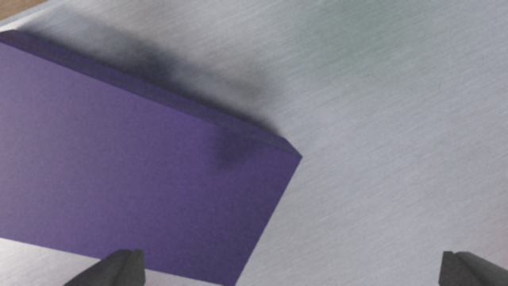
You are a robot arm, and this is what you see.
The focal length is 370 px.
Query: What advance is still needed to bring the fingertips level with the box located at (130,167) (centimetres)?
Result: about 3.6 centimetres
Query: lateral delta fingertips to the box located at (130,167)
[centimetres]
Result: left 5.5 centimetres
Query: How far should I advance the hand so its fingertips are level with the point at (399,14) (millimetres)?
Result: about 84 millimetres
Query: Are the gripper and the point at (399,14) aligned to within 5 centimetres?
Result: nope
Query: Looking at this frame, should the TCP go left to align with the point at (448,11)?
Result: nope
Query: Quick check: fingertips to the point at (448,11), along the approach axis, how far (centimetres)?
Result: about 9.0 centimetres
